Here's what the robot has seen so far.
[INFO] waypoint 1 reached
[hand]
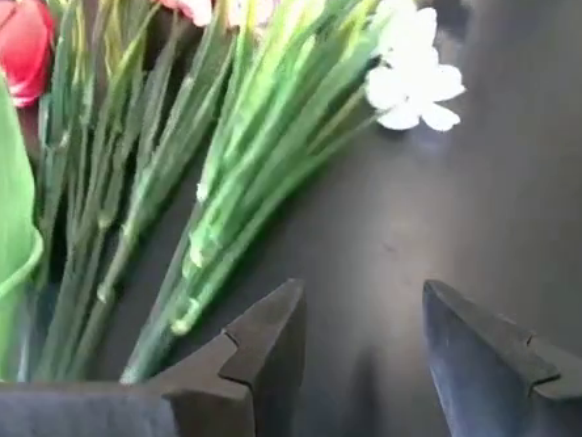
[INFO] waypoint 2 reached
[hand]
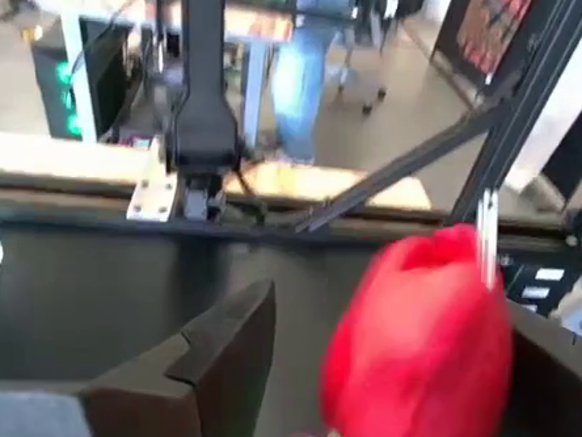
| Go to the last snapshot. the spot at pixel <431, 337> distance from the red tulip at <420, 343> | 0.002 m |
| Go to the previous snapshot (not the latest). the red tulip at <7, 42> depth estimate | 0.168 m |
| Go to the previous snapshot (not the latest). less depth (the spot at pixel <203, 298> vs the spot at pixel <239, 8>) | the spot at pixel <203, 298> |
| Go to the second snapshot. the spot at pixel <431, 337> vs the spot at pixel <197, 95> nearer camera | the spot at pixel <431, 337> |
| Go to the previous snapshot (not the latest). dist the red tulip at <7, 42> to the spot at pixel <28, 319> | 0.102 m |
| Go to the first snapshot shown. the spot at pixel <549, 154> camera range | 0.169 m |
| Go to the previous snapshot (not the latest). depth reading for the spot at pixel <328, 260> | 0.160 m |
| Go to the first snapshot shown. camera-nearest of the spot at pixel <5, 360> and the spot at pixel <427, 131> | the spot at pixel <5, 360> |
